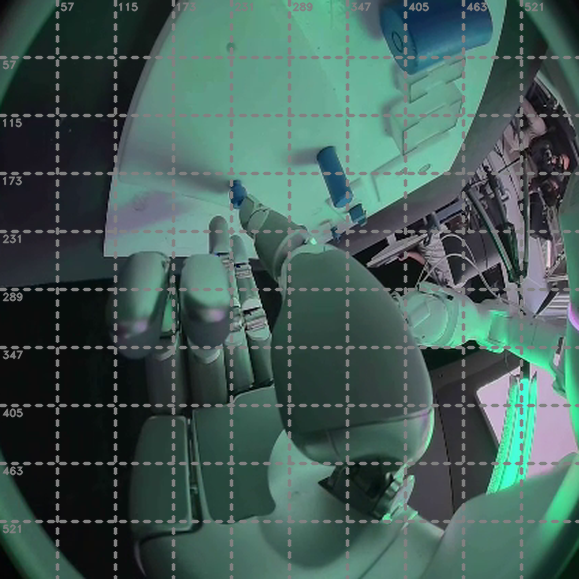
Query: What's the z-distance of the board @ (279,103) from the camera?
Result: 89mm
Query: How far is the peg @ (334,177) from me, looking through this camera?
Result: 123mm
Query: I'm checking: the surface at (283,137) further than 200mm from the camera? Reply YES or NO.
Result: NO
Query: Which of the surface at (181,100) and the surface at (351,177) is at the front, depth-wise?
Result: The surface at (181,100)
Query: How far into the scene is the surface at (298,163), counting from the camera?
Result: 146mm
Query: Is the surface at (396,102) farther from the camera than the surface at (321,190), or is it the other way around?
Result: The surface at (321,190)
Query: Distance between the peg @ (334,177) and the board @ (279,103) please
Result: 57mm
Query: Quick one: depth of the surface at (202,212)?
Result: 157mm
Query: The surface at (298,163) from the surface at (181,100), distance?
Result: 105mm
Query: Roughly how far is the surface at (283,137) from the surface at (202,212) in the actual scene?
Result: 94mm
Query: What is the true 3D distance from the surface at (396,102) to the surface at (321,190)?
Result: 114mm
